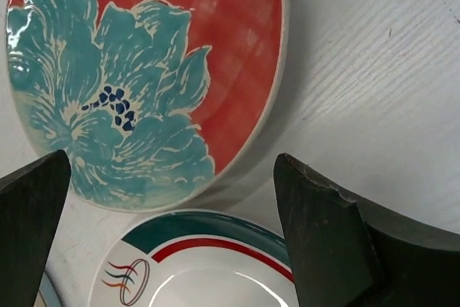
Q: Was the camera aimed too far left to have the plate at column 145, row 21 centred?
A: no
Q: Camera's-eye view: which sideways move, right or left, would carry the gripper clear of the teal flower at column 106, row 90?
A: right
